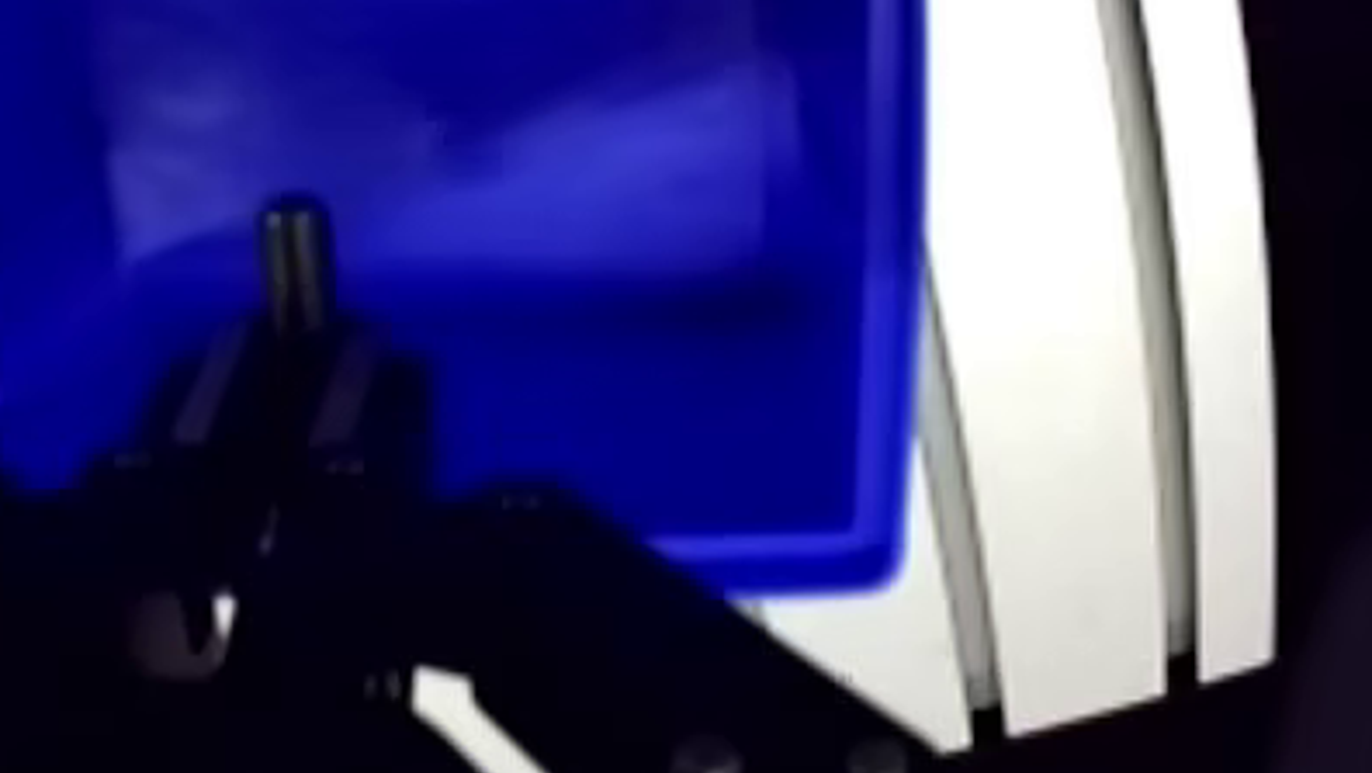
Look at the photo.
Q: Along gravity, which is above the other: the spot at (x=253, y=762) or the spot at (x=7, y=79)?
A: spot at (x=253, y=762)
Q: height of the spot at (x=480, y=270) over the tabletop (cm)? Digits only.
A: 0.0
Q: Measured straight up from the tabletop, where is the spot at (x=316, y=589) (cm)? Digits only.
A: 14.4
